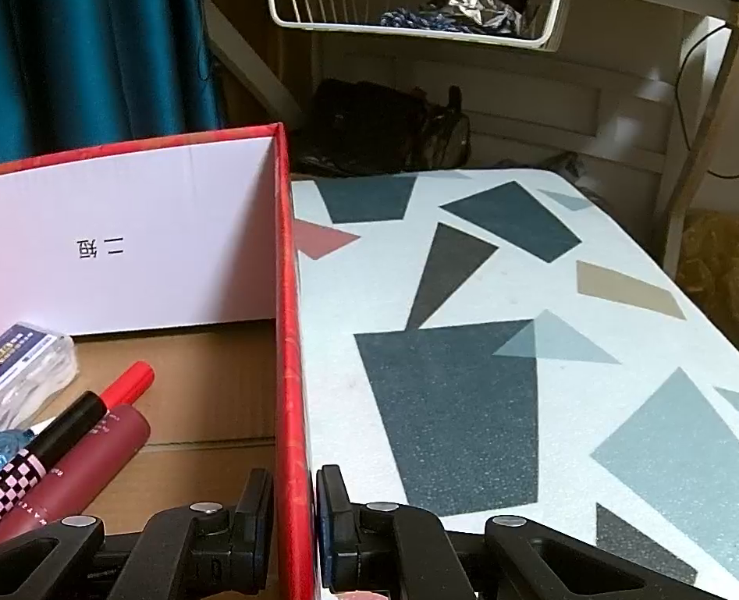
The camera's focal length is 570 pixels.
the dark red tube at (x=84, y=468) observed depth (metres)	0.24
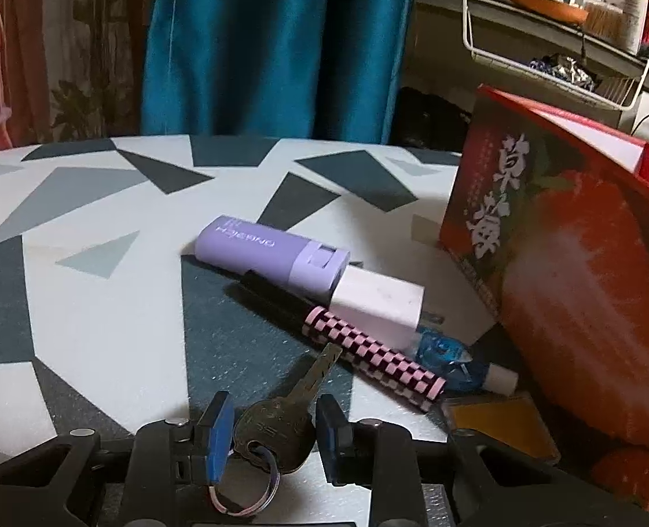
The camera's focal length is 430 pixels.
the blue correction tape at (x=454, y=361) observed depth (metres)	0.21
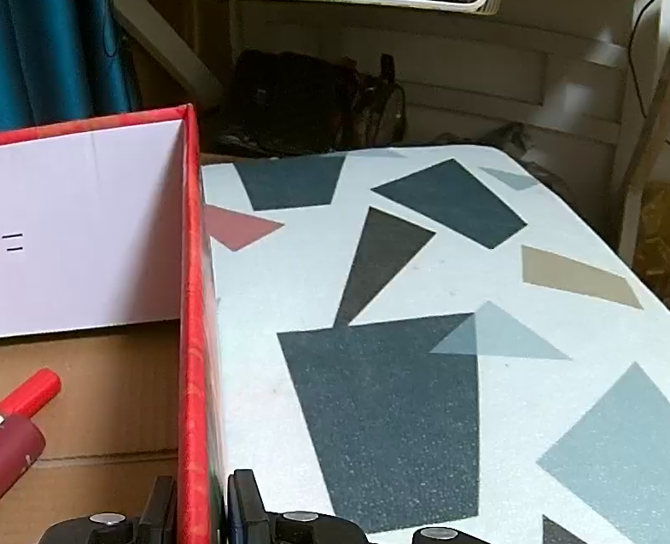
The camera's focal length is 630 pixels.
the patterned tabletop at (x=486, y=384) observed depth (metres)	0.34
